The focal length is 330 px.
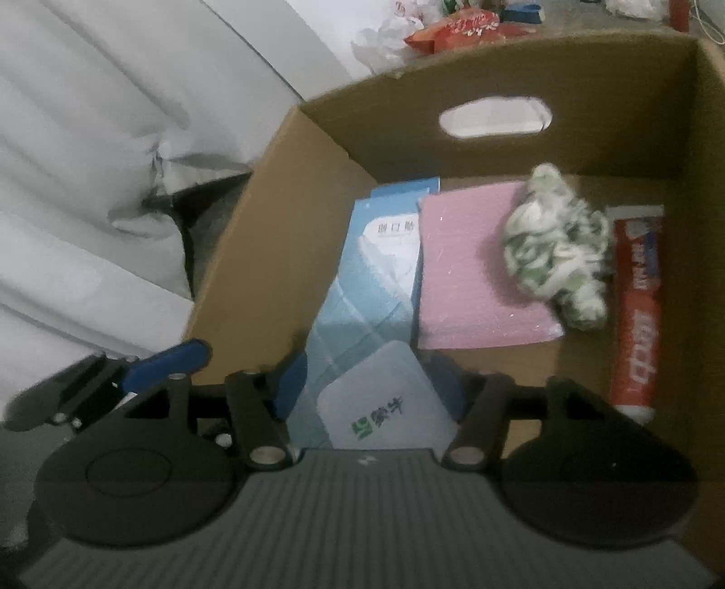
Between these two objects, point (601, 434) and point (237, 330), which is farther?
point (237, 330)

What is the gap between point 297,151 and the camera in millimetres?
238

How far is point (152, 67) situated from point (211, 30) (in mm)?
254

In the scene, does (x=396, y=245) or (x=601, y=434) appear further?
(x=396, y=245)

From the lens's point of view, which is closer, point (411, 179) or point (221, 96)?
point (411, 179)

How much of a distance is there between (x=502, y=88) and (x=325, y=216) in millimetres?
158

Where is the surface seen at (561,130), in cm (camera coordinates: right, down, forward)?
(12.6, -9.5, 17.3)

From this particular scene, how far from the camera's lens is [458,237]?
0.218 meters

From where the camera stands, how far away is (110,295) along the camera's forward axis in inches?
32.70

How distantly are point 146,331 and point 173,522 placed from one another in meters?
1.133

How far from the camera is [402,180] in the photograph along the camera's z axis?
28.0 centimetres

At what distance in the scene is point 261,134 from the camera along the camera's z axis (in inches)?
46.91

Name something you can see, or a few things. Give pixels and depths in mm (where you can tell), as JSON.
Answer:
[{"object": "blue-and-white packet", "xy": [385, 254], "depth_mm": 243}, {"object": "red toothpaste tube", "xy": [640, 308]}, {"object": "green logo", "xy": [362, 428]}]

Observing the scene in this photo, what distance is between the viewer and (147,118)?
0.973m

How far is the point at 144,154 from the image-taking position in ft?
3.369

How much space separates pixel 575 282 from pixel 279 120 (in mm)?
1316

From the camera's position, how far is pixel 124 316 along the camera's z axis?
34.53 inches

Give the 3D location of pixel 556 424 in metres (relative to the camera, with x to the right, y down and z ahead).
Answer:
(0.043, 0.031, 0.061)
